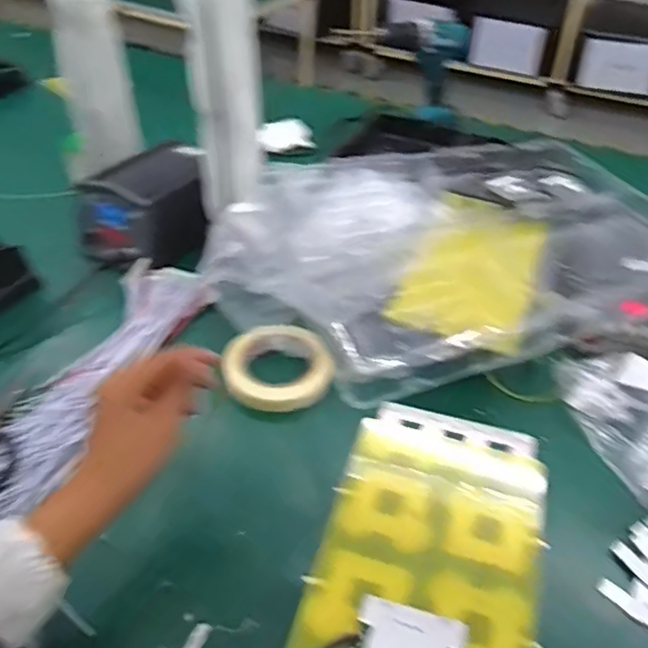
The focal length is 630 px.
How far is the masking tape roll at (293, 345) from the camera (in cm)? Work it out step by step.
Edges: (220, 368), (335, 368)
True size ≈ 13.1 cm
Size in pixels = 335 - 220 = 115 px
Depth = focal length × true size / size in pixels = 630 × 13.1 / 115 = 71.8 cm
